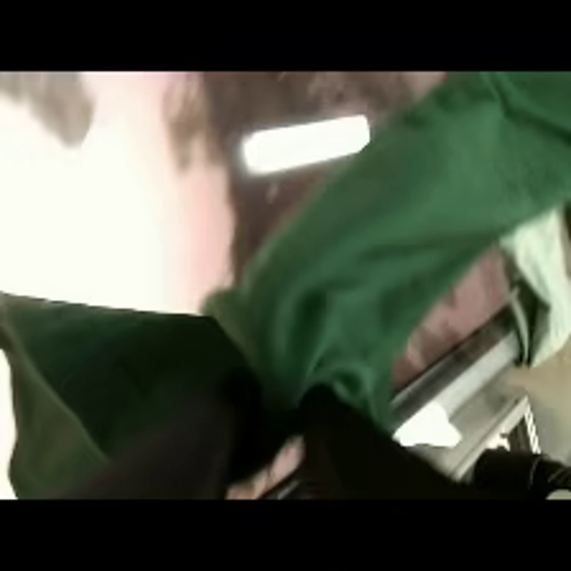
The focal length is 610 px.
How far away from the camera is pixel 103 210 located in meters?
0.45

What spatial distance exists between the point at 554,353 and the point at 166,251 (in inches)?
31.39

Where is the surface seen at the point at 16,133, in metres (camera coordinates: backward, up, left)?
(-0.404, 0.106, 0.165)

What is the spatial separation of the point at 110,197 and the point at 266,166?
17.1 centimetres

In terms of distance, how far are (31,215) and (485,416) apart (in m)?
0.67

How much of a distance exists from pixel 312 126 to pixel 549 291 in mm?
523

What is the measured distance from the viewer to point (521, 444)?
0.88 m

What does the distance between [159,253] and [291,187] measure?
0.568ft

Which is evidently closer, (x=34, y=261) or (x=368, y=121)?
(x=34, y=261)

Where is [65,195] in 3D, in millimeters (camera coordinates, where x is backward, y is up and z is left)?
(-425, 70, 140)

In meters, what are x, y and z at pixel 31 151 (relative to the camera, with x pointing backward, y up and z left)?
(-0.410, 0.096, 0.157)

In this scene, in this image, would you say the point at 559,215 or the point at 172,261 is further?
the point at 559,215

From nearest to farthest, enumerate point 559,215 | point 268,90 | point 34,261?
point 34,261 < point 268,90 < point 559,215

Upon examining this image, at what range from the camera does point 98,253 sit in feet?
1.44

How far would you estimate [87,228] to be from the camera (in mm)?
436

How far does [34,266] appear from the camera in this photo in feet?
1.33

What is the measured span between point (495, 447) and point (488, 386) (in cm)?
8.8

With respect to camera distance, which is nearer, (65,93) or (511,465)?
(65,93)

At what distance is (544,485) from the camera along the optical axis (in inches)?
28.03

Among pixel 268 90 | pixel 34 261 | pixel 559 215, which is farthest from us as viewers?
pixel 559 215

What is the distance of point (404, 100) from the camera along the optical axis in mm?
749

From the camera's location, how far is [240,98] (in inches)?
21.71

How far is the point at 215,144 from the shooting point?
0.53 m
